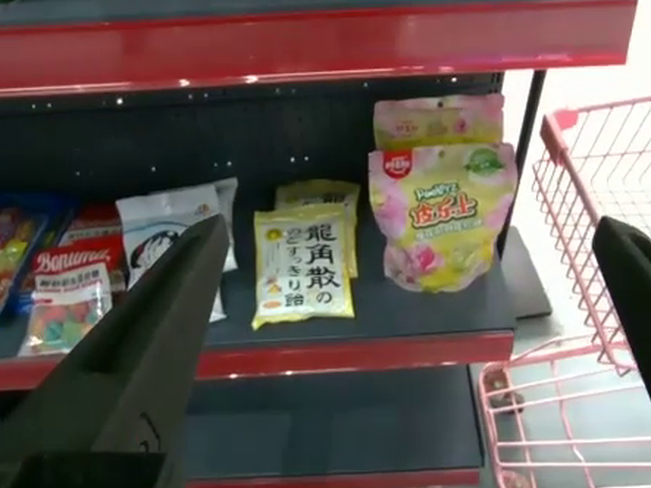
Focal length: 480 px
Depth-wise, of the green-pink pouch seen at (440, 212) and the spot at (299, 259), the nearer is the green-pink pouch seen at (440, 212).
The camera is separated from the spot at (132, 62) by 31.8 centimetres.
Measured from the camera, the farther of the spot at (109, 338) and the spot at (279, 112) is the spot at (279, 112).
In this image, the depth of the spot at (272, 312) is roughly 62.7 centimetres.
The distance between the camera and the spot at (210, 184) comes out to 79.5 centimetres.
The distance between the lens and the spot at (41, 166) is 78.6 centimetres.
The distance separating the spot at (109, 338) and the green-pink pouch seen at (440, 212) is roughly 50.8 centimetres.
